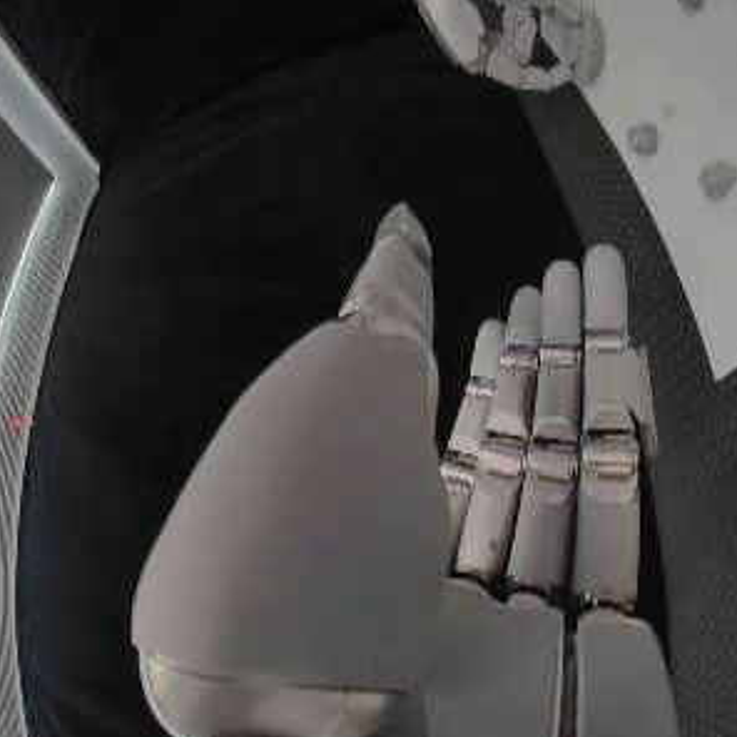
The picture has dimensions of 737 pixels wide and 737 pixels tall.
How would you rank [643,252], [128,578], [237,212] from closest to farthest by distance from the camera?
[643,252]
[128,578]
[237,212]

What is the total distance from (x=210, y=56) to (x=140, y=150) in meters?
0.511

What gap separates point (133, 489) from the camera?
0.729 meters

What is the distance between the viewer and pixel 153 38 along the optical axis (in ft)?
3.076

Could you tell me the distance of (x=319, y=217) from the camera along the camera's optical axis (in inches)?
32.59

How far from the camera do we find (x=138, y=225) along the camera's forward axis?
106.4 centimetres

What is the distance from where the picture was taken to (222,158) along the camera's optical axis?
104.0 cm

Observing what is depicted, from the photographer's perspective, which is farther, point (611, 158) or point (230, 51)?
point (230, 51)

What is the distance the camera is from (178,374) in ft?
2.606

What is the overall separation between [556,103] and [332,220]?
585 millimetres

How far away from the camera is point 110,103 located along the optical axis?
107.6cm

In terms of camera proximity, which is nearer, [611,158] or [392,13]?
[611,158]

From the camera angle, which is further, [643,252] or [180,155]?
[180,155]

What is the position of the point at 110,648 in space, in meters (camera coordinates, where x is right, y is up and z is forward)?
(-0.657, -0.558, 0.601)

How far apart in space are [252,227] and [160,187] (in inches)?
22.80

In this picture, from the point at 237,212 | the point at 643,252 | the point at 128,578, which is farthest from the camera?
the point at 237,212

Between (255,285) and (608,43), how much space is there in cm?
78.8

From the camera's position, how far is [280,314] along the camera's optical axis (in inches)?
30.12

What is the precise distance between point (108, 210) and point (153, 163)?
266 millimetres

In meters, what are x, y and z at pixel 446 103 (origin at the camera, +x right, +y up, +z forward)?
(0.225, 0.629, 0.873)

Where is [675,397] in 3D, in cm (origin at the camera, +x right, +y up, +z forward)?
(25.1, -1.8, 20.8)

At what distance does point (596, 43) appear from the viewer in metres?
0.210

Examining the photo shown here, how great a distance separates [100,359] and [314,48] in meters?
1.196
